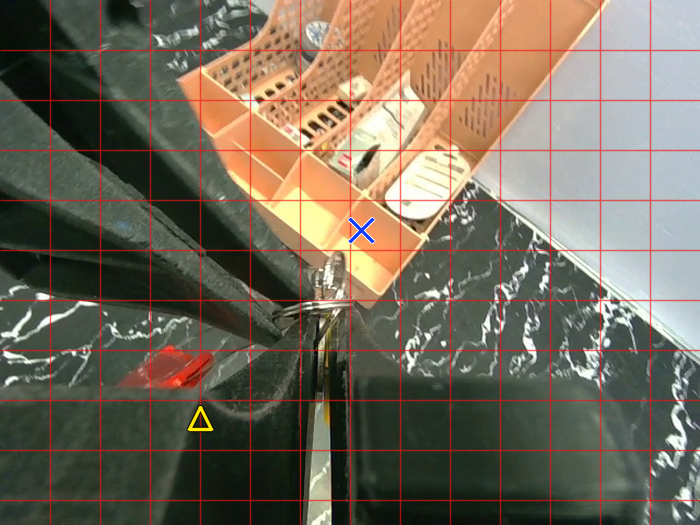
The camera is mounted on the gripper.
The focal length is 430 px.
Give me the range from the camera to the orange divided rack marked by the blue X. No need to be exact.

0.51 meters

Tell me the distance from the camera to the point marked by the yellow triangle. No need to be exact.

0.04 meters

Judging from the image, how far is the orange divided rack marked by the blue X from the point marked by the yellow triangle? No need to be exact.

0.48 meters

